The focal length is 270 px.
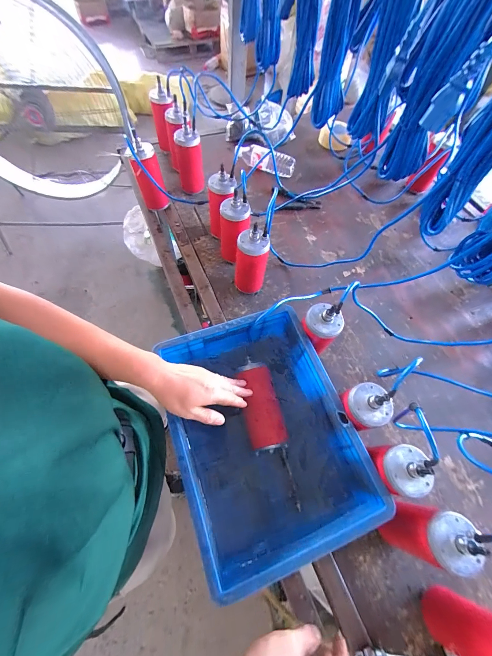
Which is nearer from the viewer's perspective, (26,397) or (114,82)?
(26,397)

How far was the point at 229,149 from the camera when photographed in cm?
109.5

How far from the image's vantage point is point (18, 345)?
0.258 metres

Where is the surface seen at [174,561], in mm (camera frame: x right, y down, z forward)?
(-280, 907, 1044)

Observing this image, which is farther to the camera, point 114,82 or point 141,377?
point 114,82

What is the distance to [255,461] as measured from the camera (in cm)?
50.9

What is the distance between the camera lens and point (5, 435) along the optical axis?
0.208 metres

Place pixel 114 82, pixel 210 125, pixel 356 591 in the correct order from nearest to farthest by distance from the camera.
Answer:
pixel 356 591 → pixel 210 125 → pixel 114 82

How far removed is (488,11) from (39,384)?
2.113 ft

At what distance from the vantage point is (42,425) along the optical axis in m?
0.242

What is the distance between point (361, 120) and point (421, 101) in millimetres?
128

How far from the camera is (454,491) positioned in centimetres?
55.6

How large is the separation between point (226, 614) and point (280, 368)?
1.081 meters

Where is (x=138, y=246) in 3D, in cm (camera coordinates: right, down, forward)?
(-59.7, -45.3, 149.4)

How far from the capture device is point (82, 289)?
160.1 cm

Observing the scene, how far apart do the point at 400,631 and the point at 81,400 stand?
641 millimetres

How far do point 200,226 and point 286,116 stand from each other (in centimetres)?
59.7

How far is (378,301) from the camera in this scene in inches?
29.25

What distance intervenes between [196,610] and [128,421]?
3.544 feet

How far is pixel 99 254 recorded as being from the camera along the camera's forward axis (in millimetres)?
1618

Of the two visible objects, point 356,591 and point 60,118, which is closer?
point 356,591

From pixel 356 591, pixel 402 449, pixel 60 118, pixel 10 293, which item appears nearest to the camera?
pixel 10 293

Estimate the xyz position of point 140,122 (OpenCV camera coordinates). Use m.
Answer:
(-0.879, -1.708, 2.238)
